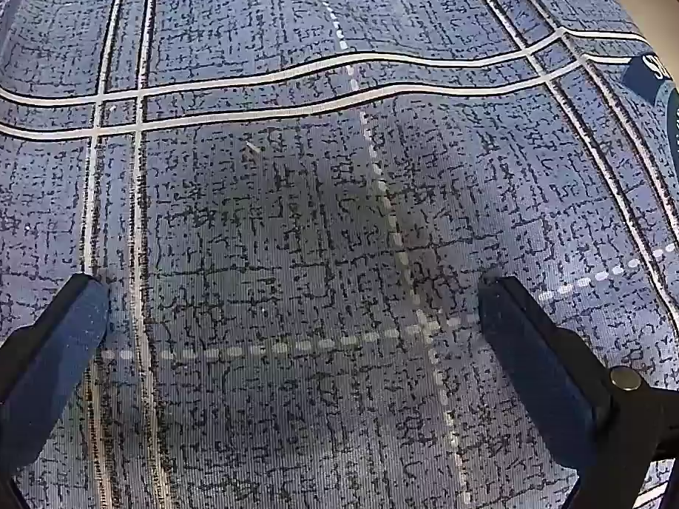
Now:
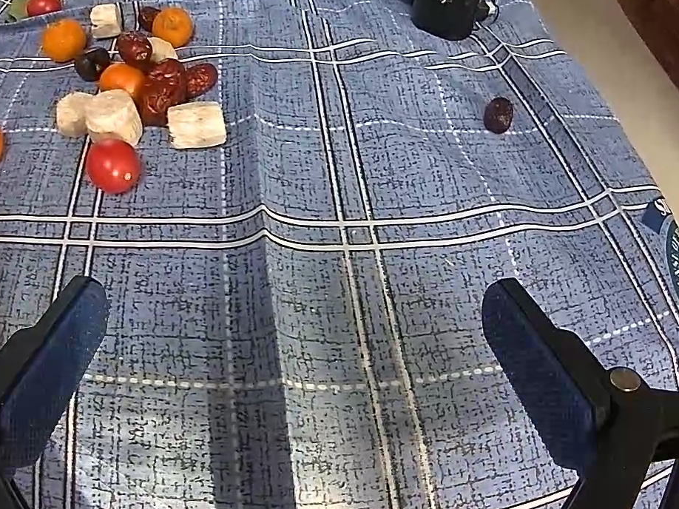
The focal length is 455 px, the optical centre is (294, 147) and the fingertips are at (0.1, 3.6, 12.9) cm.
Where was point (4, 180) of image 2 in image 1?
out of view
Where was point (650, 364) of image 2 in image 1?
[637, 351]
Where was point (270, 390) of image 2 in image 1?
out of view
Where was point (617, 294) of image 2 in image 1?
[575, 210]
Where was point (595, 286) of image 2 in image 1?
[527, 198]
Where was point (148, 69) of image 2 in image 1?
out of view
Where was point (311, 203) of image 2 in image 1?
[68, 75]
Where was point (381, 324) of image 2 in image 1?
[118, 251]
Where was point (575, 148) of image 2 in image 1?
out of view
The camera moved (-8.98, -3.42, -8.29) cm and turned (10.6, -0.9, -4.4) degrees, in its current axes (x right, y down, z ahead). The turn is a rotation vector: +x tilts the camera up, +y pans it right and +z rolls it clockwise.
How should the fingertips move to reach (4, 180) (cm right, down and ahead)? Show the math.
In image 1: out of view, so can't triangulate
Estimated depth ≈ 24.0 cm
Right of the camera ≈ -18.0 cm
Down from the camera ≈ 2.0 cm
Offset = (right, down, depth) - fingertips = (-18.0, 2.0, 24.0) - (0.1, 3.6, 12.9) = (-18.1, -1.6, 11.1) cm
Would closing now pinch that exact spot? no
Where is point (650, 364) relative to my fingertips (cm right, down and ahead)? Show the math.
In image 1: (637, 351)
Lens distortion: too large to triangulate
Estimated depth ≈ 15.2 cm
Right of the camera ≈ 17.5 cm
Down from the camera ≈ 10.7 cm
Offset = (right, down, depth) - fingertips = (17.5, 10.7, 15.2) - (0.1, 3.6, 12.9) = (17.4, 7.1, 2.3) cm
Would closing now pinch that exact spot? no
